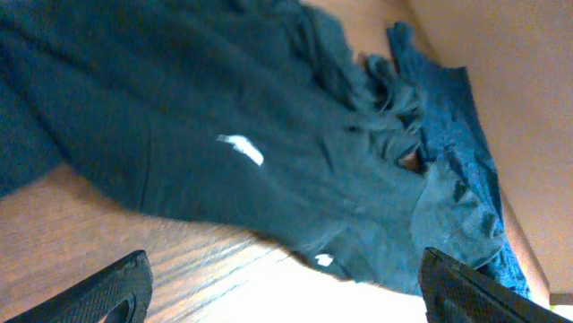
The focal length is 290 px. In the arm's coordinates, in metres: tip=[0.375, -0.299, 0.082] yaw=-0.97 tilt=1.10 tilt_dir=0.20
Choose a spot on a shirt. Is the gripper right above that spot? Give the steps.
Shirt: pixel (224, 117)
Where the gripper would land: (182, 287)
Gap right in the picture ≈ 0.008 m
Gap up in the picture ≈ 0.117 m
Picture right, in the arm's axes = (cos(yaw), sin(yaw)) = (cos(-0.97), sin(-0.97)) = (0.565, -0.825)
Picture up, in the arm's axes = (-sin(yaw), cos(yaw)) = (0.825, 0.565)
Move = gap right × picture right + gap up × picture up = 0.008 × (0.565, -0.825) + 0.117 × (0.825, 0.565) = (0.101, 0.060) m
Target = tip + move = (0.375, -0.299) + (0.101, 0.060) = (0.476, -0.239) m
Length of the move = √(0.101² + 0.060²) = 0.117 m
Lined up (within 0.02 m)? 0.117 ≥ 0.02, so no
